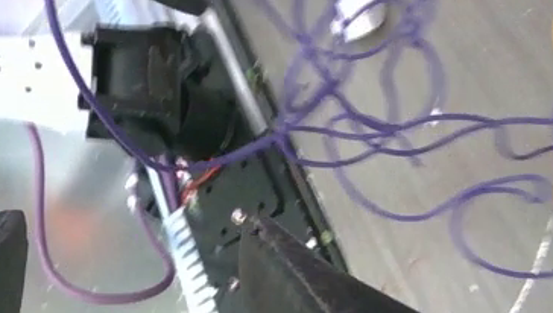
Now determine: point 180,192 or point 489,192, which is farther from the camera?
Point 180,192
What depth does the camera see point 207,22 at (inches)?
~24.2 inches
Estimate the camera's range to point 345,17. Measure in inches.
~19.5 inches
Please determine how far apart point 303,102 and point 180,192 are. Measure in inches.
~5.5 inches
